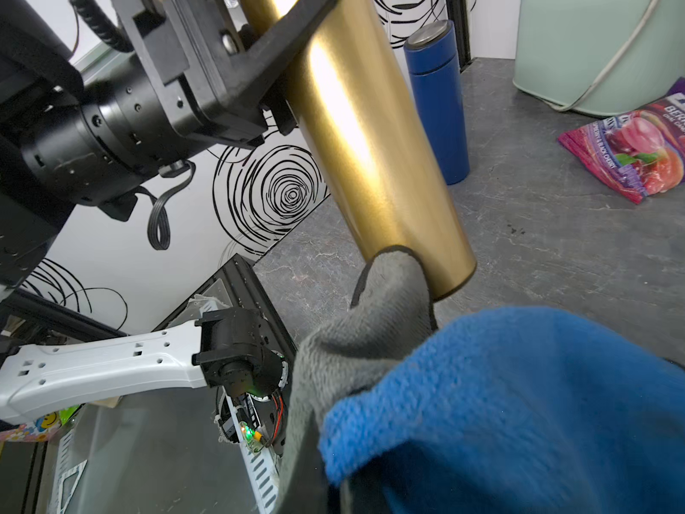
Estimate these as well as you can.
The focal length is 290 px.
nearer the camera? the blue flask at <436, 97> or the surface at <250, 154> the blue flask at <436, 97>
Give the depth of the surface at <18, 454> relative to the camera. 0.580 metres
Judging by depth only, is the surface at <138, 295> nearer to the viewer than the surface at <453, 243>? no
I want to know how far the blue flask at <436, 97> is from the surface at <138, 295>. 0.653 metres
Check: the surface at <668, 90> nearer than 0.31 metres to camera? no
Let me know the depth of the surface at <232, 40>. 0.123 metres
